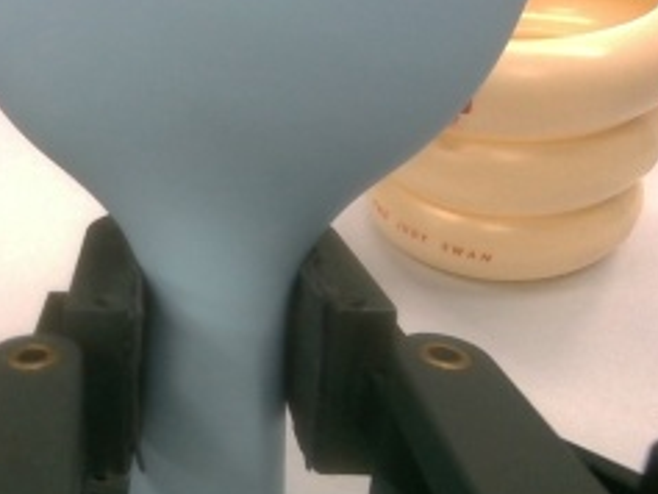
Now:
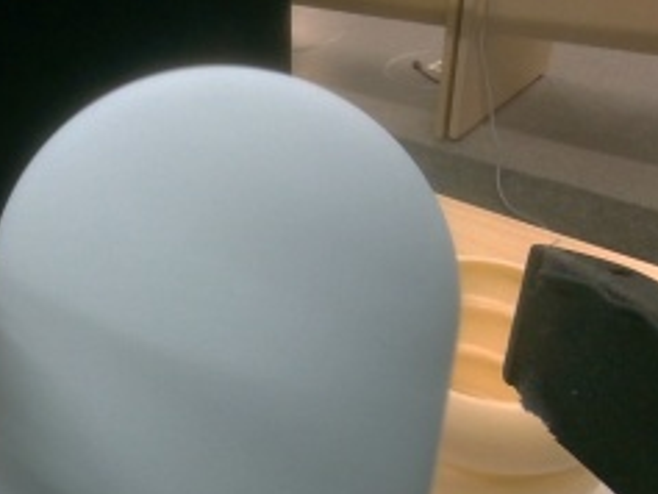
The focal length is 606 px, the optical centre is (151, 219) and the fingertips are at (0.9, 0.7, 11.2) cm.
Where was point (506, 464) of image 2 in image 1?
[563, 120]
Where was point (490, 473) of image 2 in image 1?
[535, 139]
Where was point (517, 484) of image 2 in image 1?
[574, 150]
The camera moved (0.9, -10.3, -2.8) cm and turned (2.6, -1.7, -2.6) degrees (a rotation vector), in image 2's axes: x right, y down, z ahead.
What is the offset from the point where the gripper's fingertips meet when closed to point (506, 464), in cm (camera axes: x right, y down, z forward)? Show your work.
Same point in image 1: (563, 120)
Lens distortion: small
Corrected for the turn = (563, 120) rotated by (-2.6, 1.7, 2.6) degrees = (591, 166)
Parallax in y = 166 − 464 = -298 px
Pixels from centre = 166 − 219 = -53 px
Depth = (focal length × move down − pixels from centre × move ahead) / parallax = (606 × (-10.3) − (-53) × (-2.8)) / (-298) = (-6241.8 − 148.4) / (-298) = -6390.2 / (-298) = 21.4 cm
Right of the camera ≈ 12.7 cm
Down from the camera ≈ 8.8 cm
From the fingertips = (right, down, depth) − fingertips = (12.7, 8.8, 21.4) − (0.9, 0.7, 11.2) = (11.8, 8.1, 10.2) cm
Would the fingertips close on that exact spot? no
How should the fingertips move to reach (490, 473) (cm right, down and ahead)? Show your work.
Same point in image 1: (535, 139)
Lens distortion: small
Corrected for the turn = (535, 139) rotated by (-2.6, 1.7, 2.6) degrees = (562, 184)
Parallax in y = 184 − 473 = -289 px
Pixels from centre = 184 − 219 = -35 px
Depth = (focal length × move down − pixels from centre × move ahead) / parallax = (606 × (-10.3) − (-35) × (-2.8)) / (-289) = (-6241.8 − 98) / (-289) = -6339.8 / (-289) = 21.9 cm
Right of the camera ≈ 12.4 cm
Down from the camera ≈ 9.3 cm
From the fingertips = (right, down, depth) − fingertips = (12.4, 9.3, 21.9) − (0.9, 0.7, 11.2) = (11.5, 8.6, 10.7) cm
Would the fingertips close on that exact spot? no
